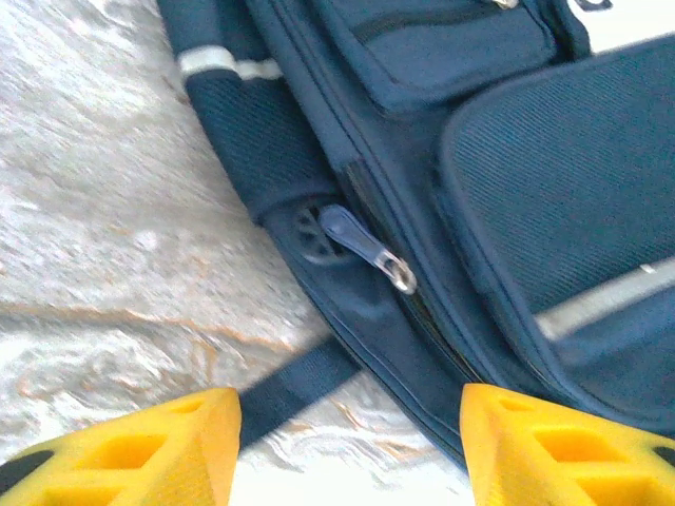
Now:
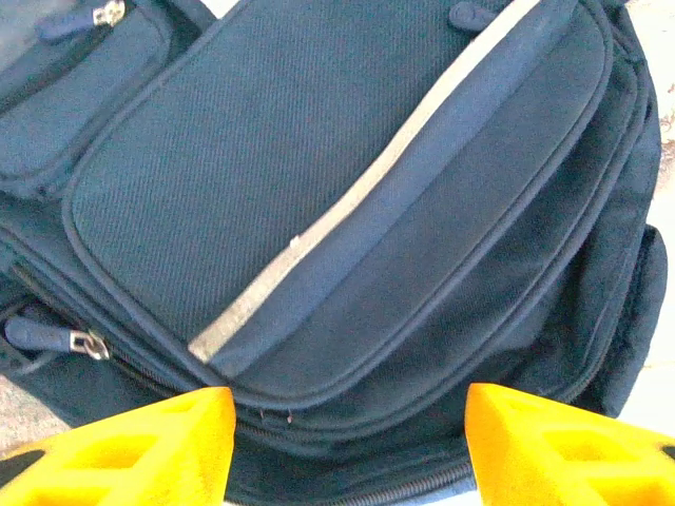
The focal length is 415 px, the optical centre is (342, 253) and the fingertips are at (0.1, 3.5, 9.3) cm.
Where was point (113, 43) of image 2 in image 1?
[500, 22]
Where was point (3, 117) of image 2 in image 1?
[406, 27]
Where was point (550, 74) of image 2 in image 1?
out of view
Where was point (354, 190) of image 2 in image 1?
out of view
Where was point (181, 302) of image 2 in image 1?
[537, 273]
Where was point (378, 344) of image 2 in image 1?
out of view
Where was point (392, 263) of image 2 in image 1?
out of view
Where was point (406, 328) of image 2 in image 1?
out of view
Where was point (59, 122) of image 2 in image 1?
[456, 59]
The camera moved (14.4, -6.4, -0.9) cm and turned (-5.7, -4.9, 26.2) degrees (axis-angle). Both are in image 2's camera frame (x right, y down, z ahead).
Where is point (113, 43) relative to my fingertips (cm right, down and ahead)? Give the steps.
In image 1: (500, 22)
Lens distortion: small
Without the rotation = (500, 22) rotated by (5.7, 4.9, -26.2) degrees = (412, -102)
Shift in x = 412 - 113 = 299 px
Pixels from centre = 412 - 342 = 70 px
Depth = (focal length * move right - pixels from centre * move ahead) / shift = (415 * 14.4 - 70 * (-0.9)) / 299 = (5976 - (-63)) / 299 = 6039 / 299 = 20.2 cm
Right of the camera: about -11.3 cm
Down from the camera: about -10.4 cm
From the fingertips = (right, down, depth) - fingertips = (-11.3, -10.4, 20.2) - (0.1, 3.5, 9.3) = (-11.4, -13.9, 10.9) cm
Between the fingers? no
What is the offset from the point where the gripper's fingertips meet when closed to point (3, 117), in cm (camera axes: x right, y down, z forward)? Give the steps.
In image 1: (406, 27)
Lens distortion: small
Without the rotation = (406, 27) rotated by (5.7, 4.9, -26.2) degrees = (322, -44)
Shift in x = 322 - 3 = 319 px
Pixels from centre = 322 - 342 = -20 px
Depth = (focal length * move right - pixels from centre * move ahead) / shift = (415 * 14.4 - (-20) * (-0.9)) / 319 = (5976 - 18) / 319 = 5958 / 319 = 18.7 cm
Right of the camera: about -15.5 cm
Down from the camera: about -6.2 cm
From the fingertips = (right, down, depth) - fingertips = (-15.5, -6.2, 18.7) - (0.1, 3.5, 9.3) = (-15.6, -9.7, 9.4) cm
Between the fingers? no
